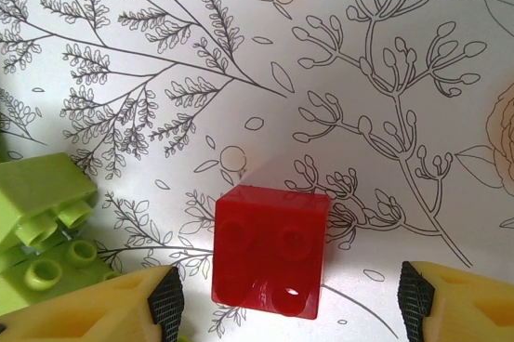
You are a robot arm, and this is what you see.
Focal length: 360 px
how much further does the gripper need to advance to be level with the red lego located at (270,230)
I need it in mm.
10 millimeters
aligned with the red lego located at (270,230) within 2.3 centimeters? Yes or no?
yes
